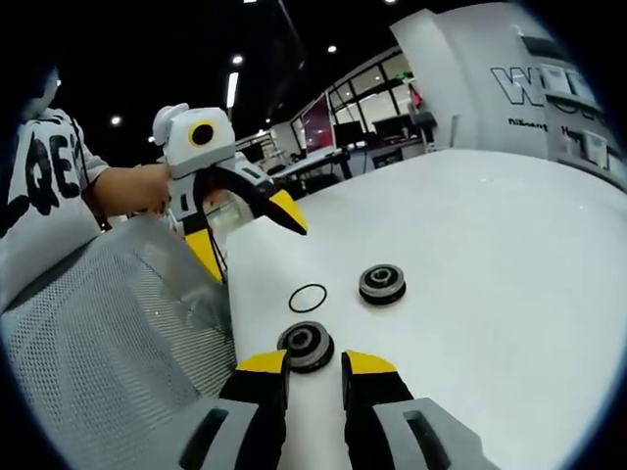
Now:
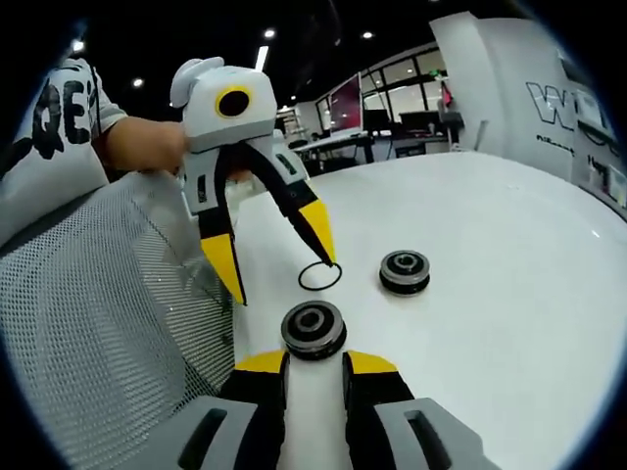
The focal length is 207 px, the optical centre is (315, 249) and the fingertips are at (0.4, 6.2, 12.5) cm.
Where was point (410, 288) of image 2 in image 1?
[389, 298]
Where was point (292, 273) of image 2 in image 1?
[282, 298]
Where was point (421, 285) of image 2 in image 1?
[399, 294]
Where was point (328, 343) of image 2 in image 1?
[318, 356]
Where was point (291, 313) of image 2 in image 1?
[284, 335]
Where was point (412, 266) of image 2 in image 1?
[388, 279]
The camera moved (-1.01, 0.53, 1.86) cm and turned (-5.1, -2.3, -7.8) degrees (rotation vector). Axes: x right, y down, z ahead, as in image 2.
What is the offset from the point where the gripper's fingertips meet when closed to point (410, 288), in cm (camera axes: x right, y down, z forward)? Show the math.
Same point in image 1: (389, 298)
Lens distortion: too large to triangulate
Estimated depth: about 14.5 cm
Right of the camera: about 7.3 cm
Down from the camera: about 3.0 cm
Offset = (right, down, depth) - fingertips = (7.3, 3.0, 14.5) - (0.4, 6.2, 12.5) = (6.9, -3.2, 2.0) cm
Would the fingertips close on that exact spot? no
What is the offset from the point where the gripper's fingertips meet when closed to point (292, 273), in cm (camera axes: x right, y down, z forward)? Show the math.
Same point in image 1: (282, 298)
Lens distortion: small
Corrected for the turn = (282, 298) rotated by (5.1, 2.3, 7.8) degrees = (286, 274)
Shift in x = 286 - 292 = -6 px, too small to triangulate
Estimated depth: about 21.2 cm
Right of the camera = (x - centre x) * depth / focal length = (292 - 315) * 21.2 / 207 = -2.4 cm
Down from the camera = (y - centre y) * depth / focal length = (273 - 249) * 21.2 / 207 = 2.5 cm
Offset = (right, down, depth) - fingertips = (-2.4, 2.5, 21.2) - (0.4, 6.2, 12.5) = (-2.8, -3.7, 8.7) cm
Would the fingertips close on that exact spot? no
